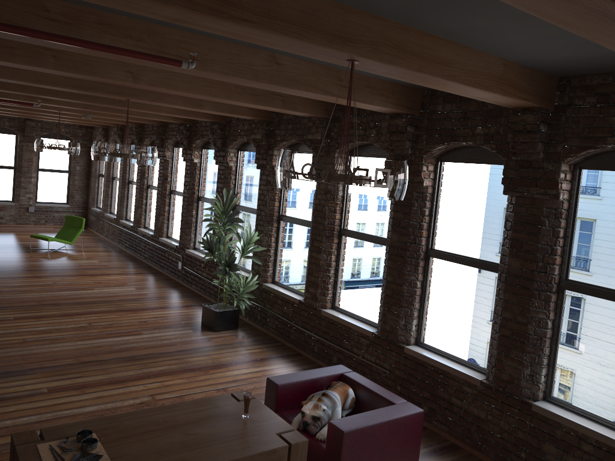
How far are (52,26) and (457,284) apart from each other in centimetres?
416

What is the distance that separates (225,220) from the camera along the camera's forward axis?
763 centimetres

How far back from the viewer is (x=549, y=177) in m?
4.36

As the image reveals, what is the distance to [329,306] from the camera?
271 inches

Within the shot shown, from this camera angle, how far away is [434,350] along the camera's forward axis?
18.1ft

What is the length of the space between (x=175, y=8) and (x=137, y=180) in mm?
11000

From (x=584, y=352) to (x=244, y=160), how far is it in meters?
6.10

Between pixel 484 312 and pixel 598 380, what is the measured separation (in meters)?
1.12

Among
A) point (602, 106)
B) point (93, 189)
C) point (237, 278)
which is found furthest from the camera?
point (93, 189)

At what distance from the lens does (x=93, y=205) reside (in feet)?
53.7

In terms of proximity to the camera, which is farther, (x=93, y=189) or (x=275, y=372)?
(x=93, y=189)

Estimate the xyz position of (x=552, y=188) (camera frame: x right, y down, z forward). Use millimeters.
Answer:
(1997, -140, 4342)

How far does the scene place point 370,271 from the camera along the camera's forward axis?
6357 mm

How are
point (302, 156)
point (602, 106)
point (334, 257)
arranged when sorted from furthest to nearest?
point (334, 257) → point (602, 106) → point (302, 156)

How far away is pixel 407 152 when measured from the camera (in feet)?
18.2

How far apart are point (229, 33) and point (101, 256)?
10.8m

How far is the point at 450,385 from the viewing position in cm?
513

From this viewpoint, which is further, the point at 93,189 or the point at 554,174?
the point at 93,189

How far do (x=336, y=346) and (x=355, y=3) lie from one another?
4.54 m

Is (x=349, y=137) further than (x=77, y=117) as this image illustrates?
No

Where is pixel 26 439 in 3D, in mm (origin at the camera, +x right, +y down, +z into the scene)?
(-1798, 1498, 3407)

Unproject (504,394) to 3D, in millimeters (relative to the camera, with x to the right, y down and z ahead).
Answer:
(1729, 1649, 4661)

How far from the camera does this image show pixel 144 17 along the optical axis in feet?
12.1
